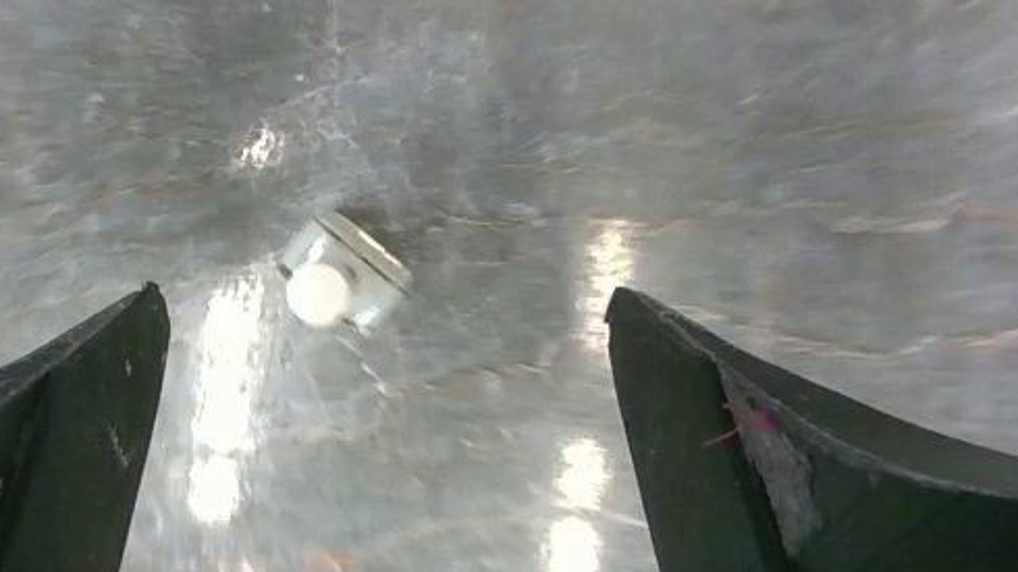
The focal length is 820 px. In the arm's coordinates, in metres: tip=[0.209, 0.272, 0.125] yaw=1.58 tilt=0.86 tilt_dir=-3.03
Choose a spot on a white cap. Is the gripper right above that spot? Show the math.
White cap: at (320, 290)
Spot straight below the gripper: (432, 260)
Error right in the image ≈ -0.023 m
Error up in the image ≈ -0.002 m
Image right, in the arm's axes = (cos(yaw), sin(yaw)) = (cos(1.58), sin(1.58)) = (-0.009, 1.000)
Image up, in the arm's axes = (-sin(yaw), cos(yaw)) = (-1.000, -0.009)
Move = error right × image right + error up × image up = -0.023 × (-0.009, 1.000) + (-0.002) × (-1.000, -0.009) = (0.002, -0.023) m
New position = tip + move = (0.209, 0.272) + (0.002, -0.023) = (0.211, 0.249) m
Length of the move = √(0.002² + (-0.023)²) = 0.023 m
Lined up (within 0.02 m)? 0.023 ≥ 0.02, so no
